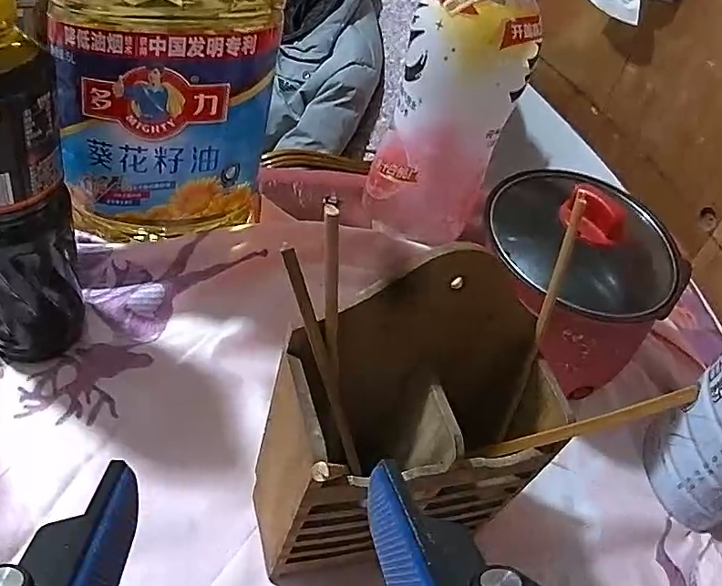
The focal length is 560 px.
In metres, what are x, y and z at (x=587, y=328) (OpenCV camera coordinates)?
(0.164, 0.023, 0.381)

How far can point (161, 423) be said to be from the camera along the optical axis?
0.354 m

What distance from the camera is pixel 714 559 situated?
1.278 feet

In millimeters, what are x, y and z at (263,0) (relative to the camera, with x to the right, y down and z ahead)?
(-56, -193, 329)

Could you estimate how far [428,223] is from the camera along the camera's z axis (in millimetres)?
505

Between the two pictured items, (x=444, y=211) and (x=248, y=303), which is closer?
(x=248, y=303)

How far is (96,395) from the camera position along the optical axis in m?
0.353

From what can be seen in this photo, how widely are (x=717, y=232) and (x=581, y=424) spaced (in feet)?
2.050

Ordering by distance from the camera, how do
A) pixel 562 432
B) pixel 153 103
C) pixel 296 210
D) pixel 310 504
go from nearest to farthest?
1. pixel 310 504
2. pixel 562 432
3. pixel 153 103
4. pixel 296 210

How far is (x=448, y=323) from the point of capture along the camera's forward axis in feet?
0.889

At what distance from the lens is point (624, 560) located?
37.8cm

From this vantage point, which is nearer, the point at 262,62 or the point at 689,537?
the point at 262,62

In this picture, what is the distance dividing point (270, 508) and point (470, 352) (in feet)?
0.451

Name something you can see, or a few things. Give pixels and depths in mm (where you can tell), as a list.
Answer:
- pink-white bottle [462, 77]: 409 mm
- large oil jug [170, 69]: 322 mm
- glass lid [590, 286]
- wooden utensil holder [397, 405]: 289 mm
- dark sauce bottle [5, 178]: 254 mm

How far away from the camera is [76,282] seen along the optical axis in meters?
0.357

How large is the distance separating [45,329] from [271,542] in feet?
0.698

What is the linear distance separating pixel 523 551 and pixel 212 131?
0.368 m

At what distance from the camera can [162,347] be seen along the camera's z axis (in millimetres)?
392
